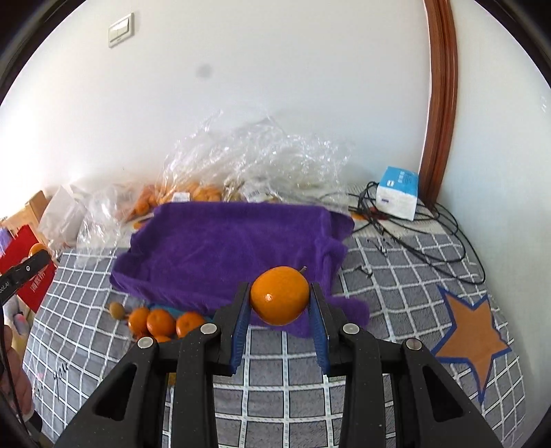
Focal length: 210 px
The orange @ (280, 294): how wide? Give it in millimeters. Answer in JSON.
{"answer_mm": 30}
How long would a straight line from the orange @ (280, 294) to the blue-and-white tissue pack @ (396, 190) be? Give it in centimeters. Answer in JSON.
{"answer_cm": 36.8}
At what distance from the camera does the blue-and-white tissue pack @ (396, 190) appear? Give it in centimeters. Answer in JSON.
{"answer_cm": 36.4}
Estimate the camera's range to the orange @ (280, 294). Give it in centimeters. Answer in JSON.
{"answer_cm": 9.9}
